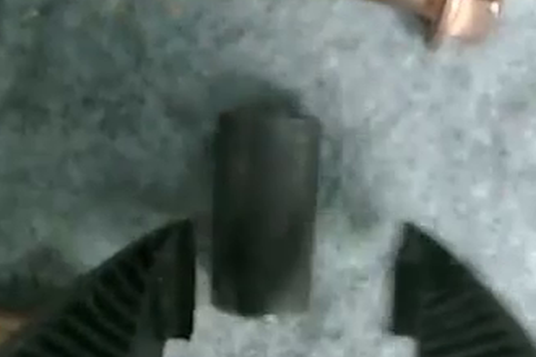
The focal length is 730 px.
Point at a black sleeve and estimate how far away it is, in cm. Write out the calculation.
Location: (265, 205)
Endpoints: (211, 206), (315, 210)
Apparent size = sqrt((315 - 211)^2 + (210 - 206)^2) = 104 px
Physical size: about 1.8 cm
Depth = focal length * physical size / apparent size = 730 * 1.8 / 104 = 12.6 cm
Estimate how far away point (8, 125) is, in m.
0.132
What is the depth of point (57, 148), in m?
0.132
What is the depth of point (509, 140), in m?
0.129
